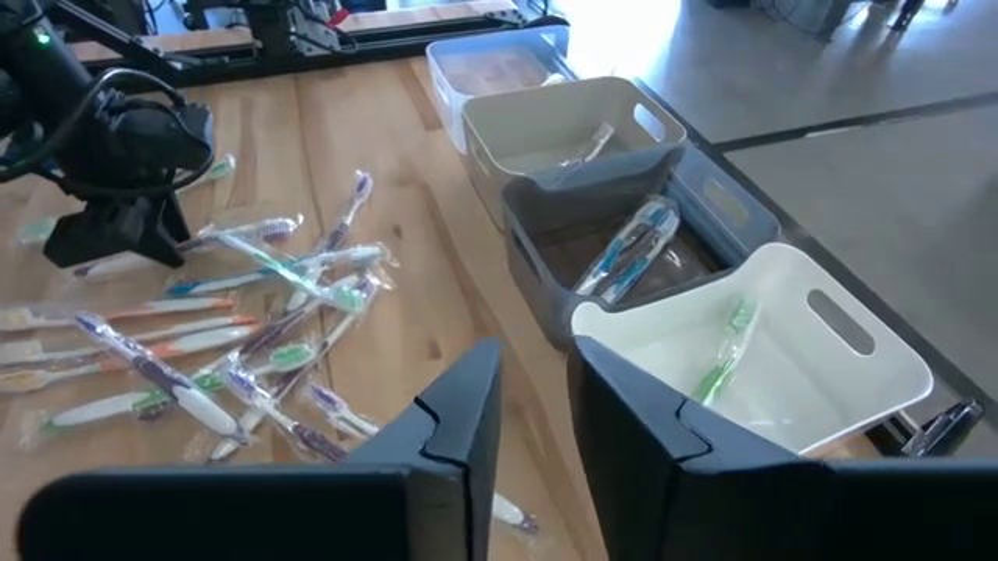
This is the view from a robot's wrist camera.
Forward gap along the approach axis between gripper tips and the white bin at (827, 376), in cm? 22.9 cm.
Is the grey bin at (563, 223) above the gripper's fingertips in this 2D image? Yes.
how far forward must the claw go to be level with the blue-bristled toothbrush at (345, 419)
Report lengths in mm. 206 mm.
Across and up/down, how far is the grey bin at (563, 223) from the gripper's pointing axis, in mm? Right: 53 mm / down: 69 mm.
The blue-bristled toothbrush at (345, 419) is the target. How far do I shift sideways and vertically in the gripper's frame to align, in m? Left: 0.118 m / down: 0.168 m.
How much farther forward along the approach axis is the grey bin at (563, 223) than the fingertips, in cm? 37.8 cm.
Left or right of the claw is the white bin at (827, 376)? Right.
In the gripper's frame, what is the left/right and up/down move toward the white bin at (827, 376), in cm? Right: 23.6 cm / down: 14.6 cm.
